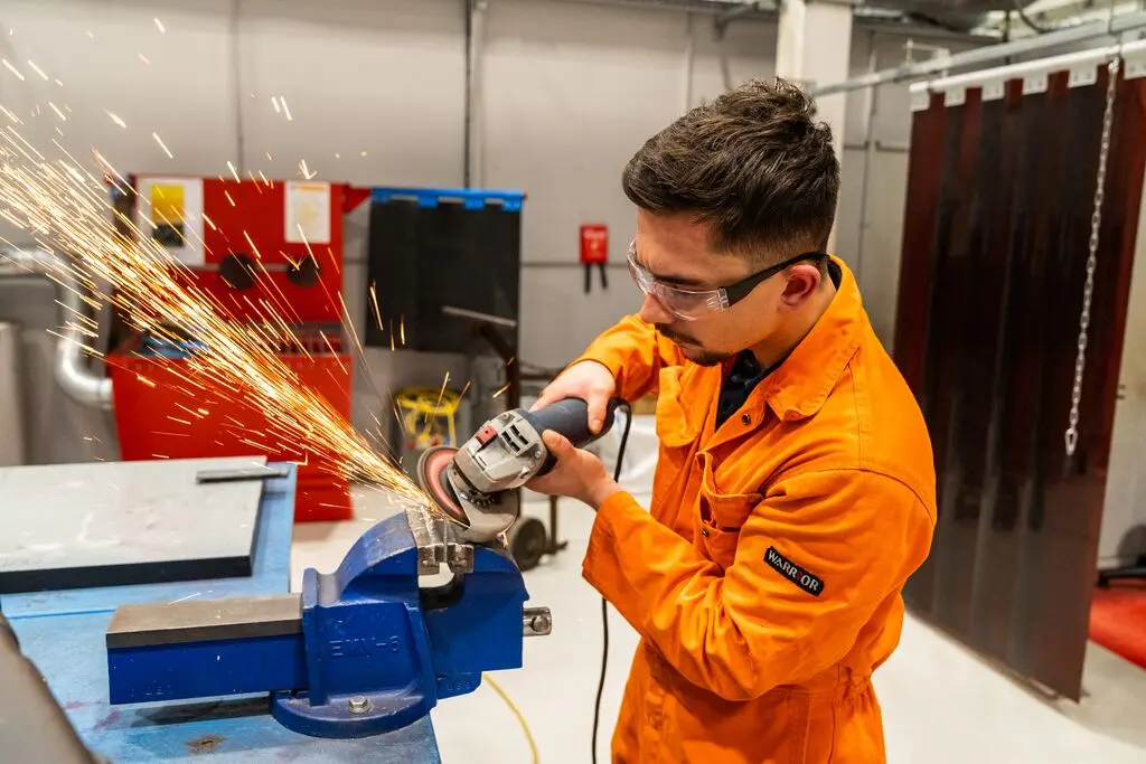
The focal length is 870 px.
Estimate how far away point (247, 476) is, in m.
2.13
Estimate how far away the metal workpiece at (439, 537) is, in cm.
123.2
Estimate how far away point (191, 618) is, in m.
1.20
